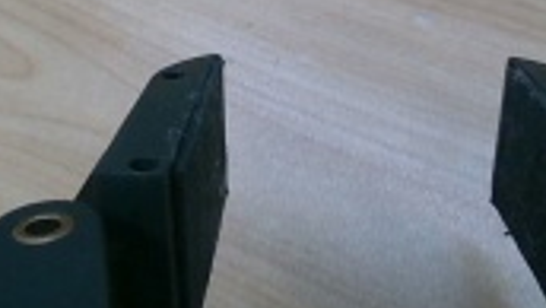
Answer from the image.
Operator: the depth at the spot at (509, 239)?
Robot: 4.7 inches
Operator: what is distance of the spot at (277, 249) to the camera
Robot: 4.9 inches
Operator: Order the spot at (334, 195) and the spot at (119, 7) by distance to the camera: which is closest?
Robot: the spot at (334, 195)
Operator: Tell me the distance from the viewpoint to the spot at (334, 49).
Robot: 5.7 inches
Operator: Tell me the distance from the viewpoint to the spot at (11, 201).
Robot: 5.5 inches
